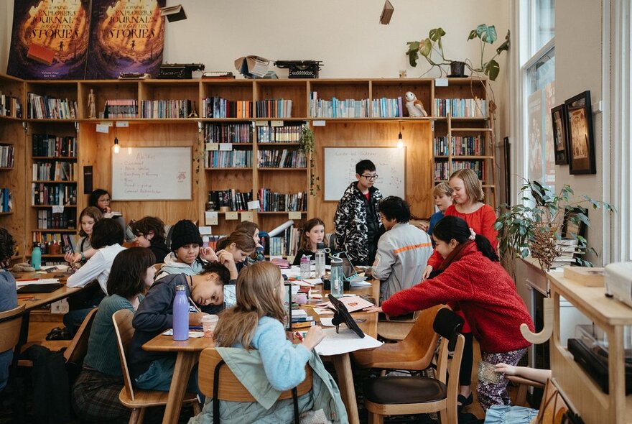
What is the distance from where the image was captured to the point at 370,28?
23.8ft

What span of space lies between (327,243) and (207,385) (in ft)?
14.2

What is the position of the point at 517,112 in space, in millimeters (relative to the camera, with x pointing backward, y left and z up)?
(-6031, -2126, 1050)

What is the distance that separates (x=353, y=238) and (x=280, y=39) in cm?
314

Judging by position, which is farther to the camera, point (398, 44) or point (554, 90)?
point (398, 44)

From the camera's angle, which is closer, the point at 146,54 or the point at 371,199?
the point at 371,199

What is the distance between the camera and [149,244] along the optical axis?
5121 mm

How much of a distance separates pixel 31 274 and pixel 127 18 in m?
3.86

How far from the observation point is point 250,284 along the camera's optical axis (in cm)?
240

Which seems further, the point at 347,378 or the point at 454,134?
the point at 454,134

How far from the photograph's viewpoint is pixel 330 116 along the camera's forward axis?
22.8 feet

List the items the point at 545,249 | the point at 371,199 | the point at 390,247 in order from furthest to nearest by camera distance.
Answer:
the point at 371,199 → the point at 390,247 → the point at 545,249

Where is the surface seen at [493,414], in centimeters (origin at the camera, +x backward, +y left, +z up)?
(-235, -73, -83)

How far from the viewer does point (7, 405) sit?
152 inches

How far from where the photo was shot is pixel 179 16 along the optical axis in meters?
6.95

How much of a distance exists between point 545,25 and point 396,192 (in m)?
2.65

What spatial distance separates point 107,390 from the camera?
118 inches

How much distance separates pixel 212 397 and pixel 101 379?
1.06 metres

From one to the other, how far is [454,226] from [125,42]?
5.64m

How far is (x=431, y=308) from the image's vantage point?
129 inches

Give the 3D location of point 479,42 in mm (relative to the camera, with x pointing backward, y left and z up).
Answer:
(-7094, -2028, 2109)

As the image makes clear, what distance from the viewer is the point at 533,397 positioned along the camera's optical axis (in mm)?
3957

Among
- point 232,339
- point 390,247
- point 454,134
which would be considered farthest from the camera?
point 454,134
